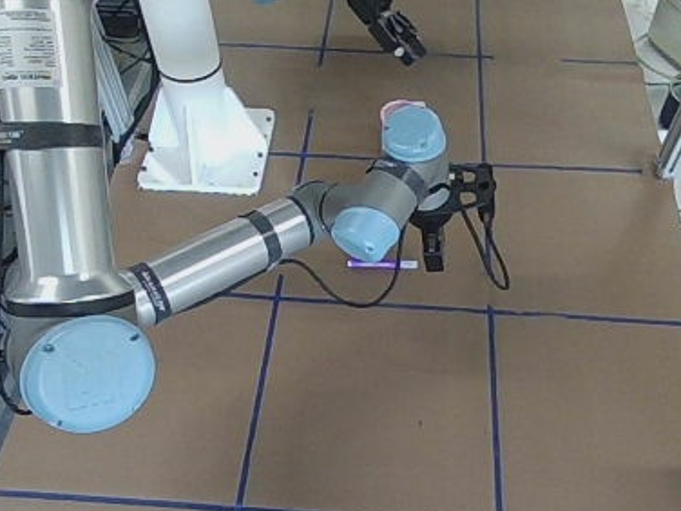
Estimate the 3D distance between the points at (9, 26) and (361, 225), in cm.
40.6
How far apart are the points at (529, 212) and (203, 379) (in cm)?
73.8
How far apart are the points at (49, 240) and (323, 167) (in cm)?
91.5
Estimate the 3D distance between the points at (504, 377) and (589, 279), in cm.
28.9
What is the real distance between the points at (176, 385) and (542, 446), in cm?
62.2
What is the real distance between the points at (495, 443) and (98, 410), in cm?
66.1
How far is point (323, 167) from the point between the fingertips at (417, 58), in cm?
29.7
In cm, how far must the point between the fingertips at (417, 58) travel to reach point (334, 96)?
30.1
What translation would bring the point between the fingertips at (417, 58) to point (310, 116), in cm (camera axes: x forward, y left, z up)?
20.1, 23.3, -5.6
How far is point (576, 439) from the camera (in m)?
1.09
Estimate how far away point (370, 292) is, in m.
1.26
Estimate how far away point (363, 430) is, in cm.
109.8
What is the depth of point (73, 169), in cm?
59.8
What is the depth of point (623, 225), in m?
1.36
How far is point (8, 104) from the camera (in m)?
0.58
